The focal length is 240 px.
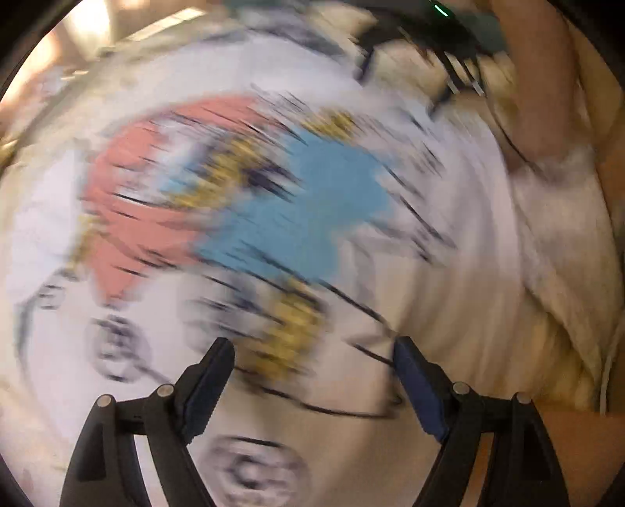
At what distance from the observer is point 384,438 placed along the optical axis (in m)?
0.11

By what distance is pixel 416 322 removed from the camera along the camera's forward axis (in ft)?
0.45

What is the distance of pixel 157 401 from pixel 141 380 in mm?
82

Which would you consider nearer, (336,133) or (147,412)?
(147,412)

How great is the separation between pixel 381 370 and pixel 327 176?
143mm

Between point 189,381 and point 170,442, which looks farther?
point 189,381

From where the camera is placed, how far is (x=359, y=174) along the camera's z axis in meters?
0.18

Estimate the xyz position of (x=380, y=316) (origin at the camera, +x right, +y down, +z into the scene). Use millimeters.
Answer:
(40, 28, 138)

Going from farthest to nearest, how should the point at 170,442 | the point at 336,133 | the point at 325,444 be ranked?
1. the point at 336,133
2. the point at 325,444
3. the point at 170,442

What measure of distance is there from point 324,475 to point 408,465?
5.3cm

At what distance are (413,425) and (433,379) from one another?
0.203ft

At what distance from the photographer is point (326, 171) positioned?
0.587ft

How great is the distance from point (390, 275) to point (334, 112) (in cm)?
18.4

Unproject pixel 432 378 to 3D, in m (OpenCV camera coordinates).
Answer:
(0.049, 0.044, 0.083)

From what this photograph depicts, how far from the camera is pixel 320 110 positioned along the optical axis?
21.5 cm

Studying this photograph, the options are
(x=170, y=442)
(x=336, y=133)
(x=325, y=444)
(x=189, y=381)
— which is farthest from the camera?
(x=336, y=133)

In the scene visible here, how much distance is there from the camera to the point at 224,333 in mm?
131

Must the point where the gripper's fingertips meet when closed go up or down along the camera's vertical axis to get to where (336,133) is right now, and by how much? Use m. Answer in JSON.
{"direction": "up", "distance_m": 0.163}

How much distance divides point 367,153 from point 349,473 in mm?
240

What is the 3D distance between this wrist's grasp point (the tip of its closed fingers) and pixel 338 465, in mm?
83

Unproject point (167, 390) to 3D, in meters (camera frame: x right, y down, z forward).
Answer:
(-0.054, 0.044, 0.068)

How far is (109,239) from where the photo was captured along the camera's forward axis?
0.480 feet

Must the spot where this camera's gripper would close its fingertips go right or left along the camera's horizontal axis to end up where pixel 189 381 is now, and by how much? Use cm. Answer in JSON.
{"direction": "left", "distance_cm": 4.8}

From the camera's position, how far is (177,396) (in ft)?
0.22

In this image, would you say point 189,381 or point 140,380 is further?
point 140,380

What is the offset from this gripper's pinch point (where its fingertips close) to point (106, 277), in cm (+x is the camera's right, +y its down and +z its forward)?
(-16.1, -2.9, 0.5)

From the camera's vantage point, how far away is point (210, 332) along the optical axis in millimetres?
130
